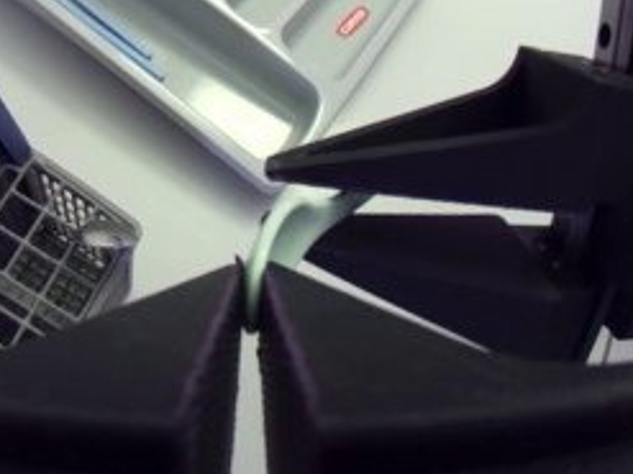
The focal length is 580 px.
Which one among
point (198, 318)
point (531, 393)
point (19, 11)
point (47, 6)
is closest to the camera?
point (531, 393)

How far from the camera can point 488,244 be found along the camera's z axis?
15.5cm

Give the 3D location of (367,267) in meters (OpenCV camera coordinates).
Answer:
(0.012, 0.008, 0.139)

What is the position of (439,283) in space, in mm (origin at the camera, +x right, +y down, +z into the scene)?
(29, 12, 138)

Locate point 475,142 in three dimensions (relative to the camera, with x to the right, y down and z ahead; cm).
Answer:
(3.5, -2.0, 12.4)

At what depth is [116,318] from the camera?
0.072 m

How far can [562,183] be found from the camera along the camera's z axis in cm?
12.4

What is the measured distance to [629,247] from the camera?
13.2 cm

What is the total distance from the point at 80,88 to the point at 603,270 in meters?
0.360

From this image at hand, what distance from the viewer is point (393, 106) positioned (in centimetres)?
45.2

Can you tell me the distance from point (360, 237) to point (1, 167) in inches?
7.06

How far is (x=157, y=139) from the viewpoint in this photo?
1.271ft

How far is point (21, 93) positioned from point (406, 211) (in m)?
0.294

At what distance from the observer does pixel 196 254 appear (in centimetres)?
37.4

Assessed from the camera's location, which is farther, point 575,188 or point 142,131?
point 142,131

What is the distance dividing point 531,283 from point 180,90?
0.322 meters

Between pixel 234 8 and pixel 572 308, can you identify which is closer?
pixel 572 308

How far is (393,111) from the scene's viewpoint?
0.451 meters

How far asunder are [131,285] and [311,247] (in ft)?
0.810

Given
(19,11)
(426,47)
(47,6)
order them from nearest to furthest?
(47,6)
(19,11)
(426,47)

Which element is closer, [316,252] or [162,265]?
[316,252]

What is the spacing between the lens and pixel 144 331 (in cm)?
6.8
